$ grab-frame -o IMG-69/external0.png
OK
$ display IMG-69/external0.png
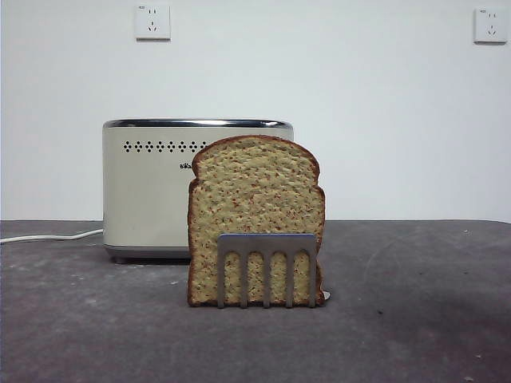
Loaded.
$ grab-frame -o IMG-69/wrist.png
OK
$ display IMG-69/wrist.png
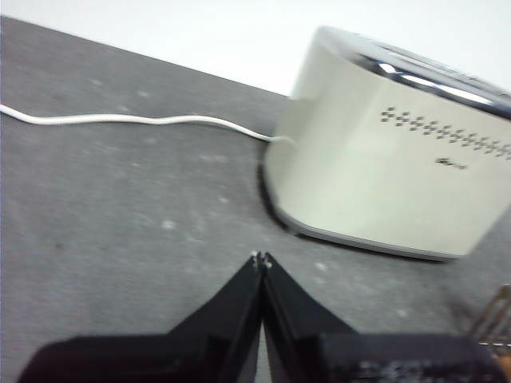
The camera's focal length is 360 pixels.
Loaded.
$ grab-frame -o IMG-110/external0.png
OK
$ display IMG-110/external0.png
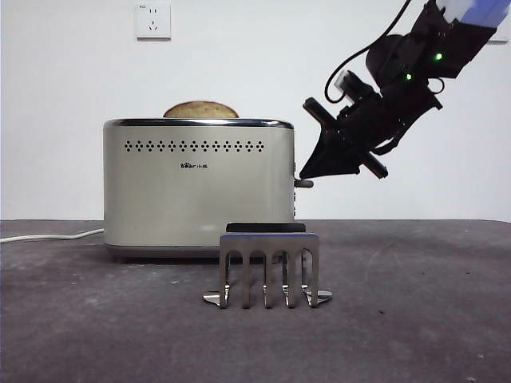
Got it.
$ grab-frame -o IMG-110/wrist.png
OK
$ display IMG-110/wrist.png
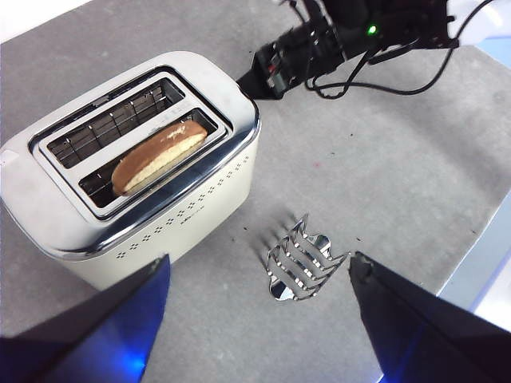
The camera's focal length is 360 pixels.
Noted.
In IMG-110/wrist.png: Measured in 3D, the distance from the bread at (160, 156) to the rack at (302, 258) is 26.4 cm.
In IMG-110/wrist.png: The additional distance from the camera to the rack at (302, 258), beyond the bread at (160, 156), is 17.6 cm.
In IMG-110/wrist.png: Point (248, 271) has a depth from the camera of 49.4 cm.
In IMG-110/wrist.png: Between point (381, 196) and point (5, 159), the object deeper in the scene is point (381, 196).
